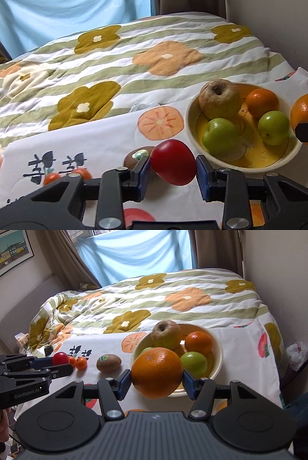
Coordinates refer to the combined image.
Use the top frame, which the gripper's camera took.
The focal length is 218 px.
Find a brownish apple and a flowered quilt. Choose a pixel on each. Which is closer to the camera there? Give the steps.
Brownish apple: at (220, 98), depth ≈ 33.4 cm
Flowered quilt: at (119, 61), depth ≈ 91.3 cm
Depths: 33.4 < 91.3
Closer: brownish apple
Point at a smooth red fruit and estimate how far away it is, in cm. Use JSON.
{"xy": [172, 161], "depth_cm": 13.7}
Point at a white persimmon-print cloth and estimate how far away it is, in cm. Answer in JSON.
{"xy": [107, 143], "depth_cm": 36.4}
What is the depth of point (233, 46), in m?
0.94
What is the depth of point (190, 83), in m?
0.78
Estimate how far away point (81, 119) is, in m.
0.69
